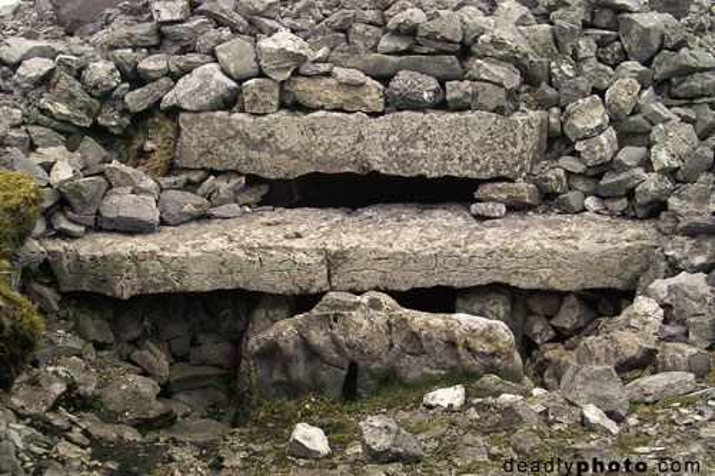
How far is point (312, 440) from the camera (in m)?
5.46
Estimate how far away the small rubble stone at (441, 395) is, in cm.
603.1
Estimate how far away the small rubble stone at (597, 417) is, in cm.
533.2
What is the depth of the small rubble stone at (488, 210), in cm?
774.8
